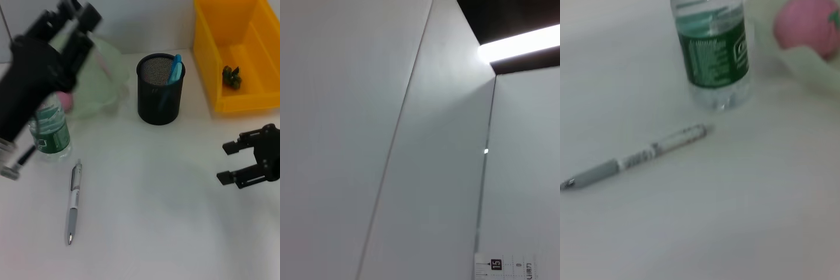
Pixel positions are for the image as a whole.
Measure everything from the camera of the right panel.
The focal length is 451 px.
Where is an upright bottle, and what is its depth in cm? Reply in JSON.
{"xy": [711, 42], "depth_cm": 38.2}
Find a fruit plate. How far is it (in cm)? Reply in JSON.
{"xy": [839, 78], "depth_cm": 36.9}
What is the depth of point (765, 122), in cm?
40.7
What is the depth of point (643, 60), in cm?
53.3
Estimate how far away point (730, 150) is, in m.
0.391
